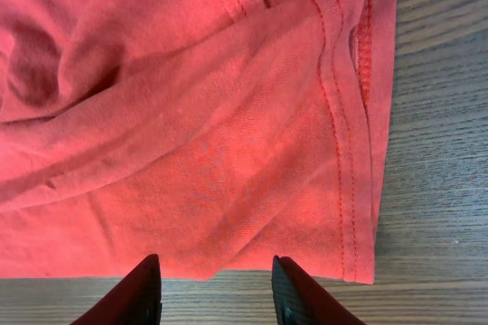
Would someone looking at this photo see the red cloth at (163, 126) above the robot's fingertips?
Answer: yes
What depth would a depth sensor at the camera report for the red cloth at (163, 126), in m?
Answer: ~0.146 metres
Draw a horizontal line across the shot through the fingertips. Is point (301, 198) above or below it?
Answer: above
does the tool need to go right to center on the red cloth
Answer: no
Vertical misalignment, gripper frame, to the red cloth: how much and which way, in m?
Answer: up by 0.026 metres
